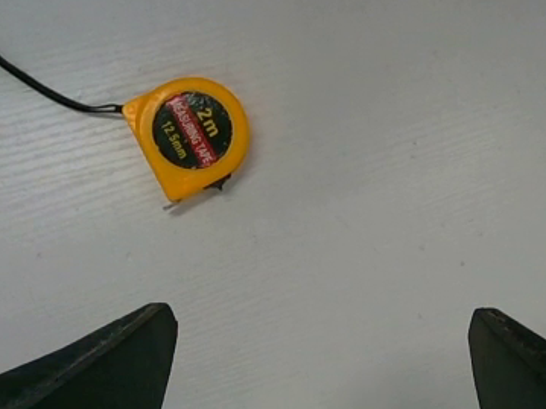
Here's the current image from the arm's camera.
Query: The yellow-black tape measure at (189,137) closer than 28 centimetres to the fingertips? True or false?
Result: True
